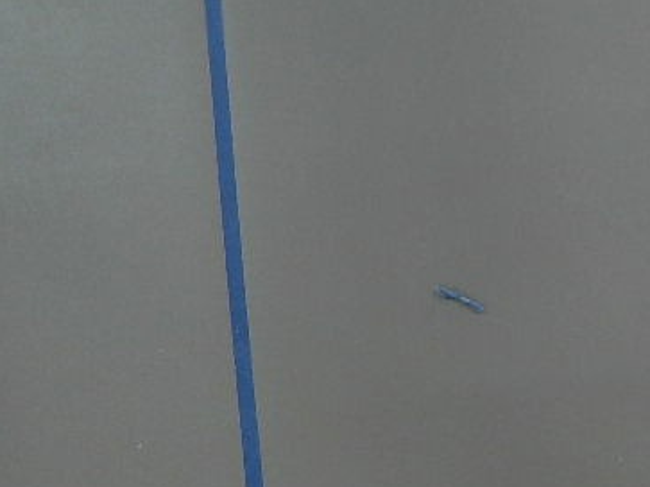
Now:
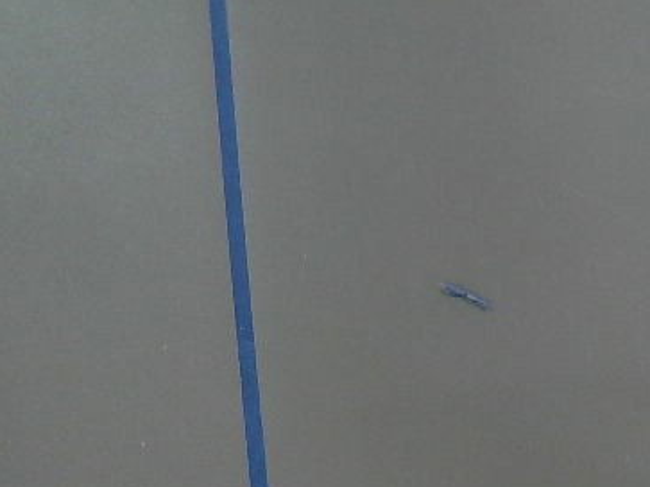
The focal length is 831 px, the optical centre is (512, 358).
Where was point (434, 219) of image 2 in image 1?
[428, 222]
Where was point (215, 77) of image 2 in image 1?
[211, 84]
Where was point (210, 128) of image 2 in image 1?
[206, 133]
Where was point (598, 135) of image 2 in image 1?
[590, 139]
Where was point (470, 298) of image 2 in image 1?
[463, 300]
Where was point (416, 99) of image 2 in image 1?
[410, 104]
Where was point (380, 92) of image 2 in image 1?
[374, 97]
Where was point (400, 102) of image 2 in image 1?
[394, 108]
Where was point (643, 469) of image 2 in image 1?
[636, 470]
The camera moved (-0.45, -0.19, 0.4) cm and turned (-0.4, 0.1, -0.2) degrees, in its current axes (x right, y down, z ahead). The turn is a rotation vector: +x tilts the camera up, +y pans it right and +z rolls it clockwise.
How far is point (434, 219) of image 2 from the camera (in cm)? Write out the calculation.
Same point in image 1: (428, 222)
Lens distortion: small
Corrected for the turn = (428, 222) rotated by (0.4, -0.1, 0.2) degrees = (427, 216)
Shift in x = 427 − 434 = -7 px, too small to triangulate
Depth by eye ≈ 47.9 cm
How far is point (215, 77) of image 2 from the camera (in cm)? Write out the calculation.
Same point in image 1: (211, 84)
Lens distortion: small
Corrected for the turn = (211, 84) rotated by (0.4, -0.1, 0.2) degrees = (210, 76)
Shift in x = 210 − 215 = -5 px, too small to triangulate
Depth by eye ≈ 48.8 cm
